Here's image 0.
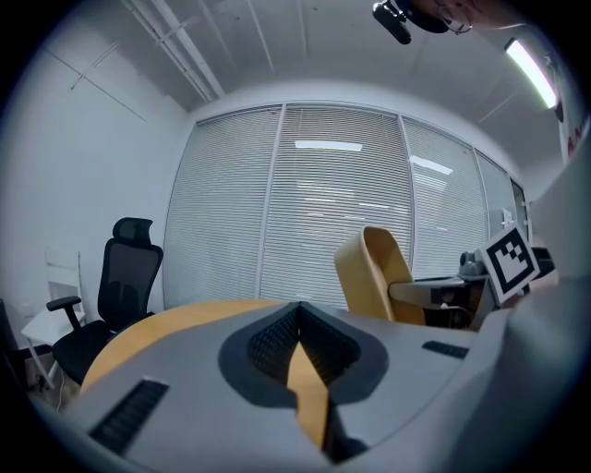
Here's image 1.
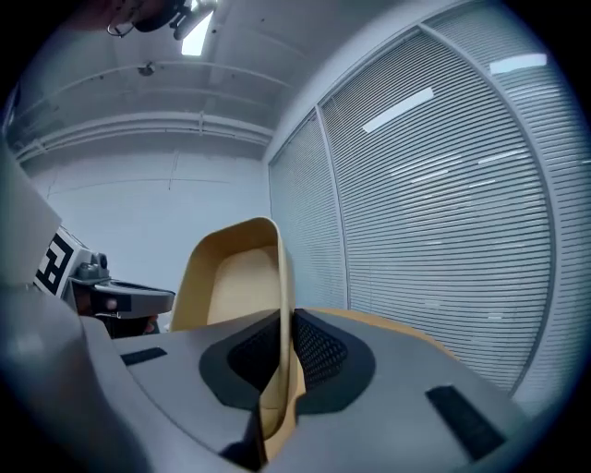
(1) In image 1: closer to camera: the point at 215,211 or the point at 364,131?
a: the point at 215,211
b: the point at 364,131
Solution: b
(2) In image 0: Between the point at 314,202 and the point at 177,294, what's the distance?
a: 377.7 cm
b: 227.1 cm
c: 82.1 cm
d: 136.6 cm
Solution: d
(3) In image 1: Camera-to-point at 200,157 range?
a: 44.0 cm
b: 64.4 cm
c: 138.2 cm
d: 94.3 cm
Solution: c
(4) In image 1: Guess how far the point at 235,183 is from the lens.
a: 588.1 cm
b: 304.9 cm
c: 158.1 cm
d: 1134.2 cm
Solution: c
